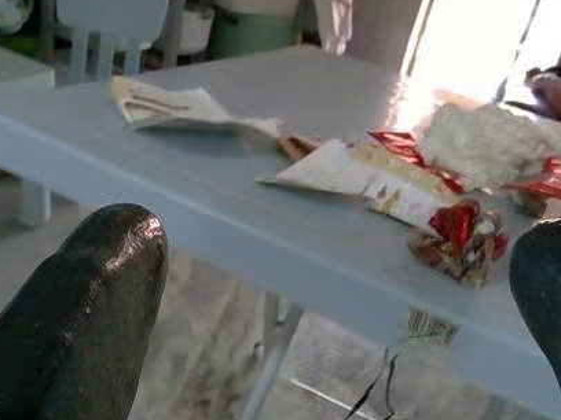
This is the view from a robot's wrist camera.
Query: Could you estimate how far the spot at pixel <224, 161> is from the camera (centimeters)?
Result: 46.4
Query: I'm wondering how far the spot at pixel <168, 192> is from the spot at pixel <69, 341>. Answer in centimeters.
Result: 34.0
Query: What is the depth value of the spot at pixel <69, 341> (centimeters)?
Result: 6.6
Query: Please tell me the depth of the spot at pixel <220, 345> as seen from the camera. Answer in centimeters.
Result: 130.0
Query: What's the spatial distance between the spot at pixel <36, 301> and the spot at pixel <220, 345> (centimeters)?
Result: 126.9
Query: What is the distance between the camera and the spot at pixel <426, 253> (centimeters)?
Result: 38.5
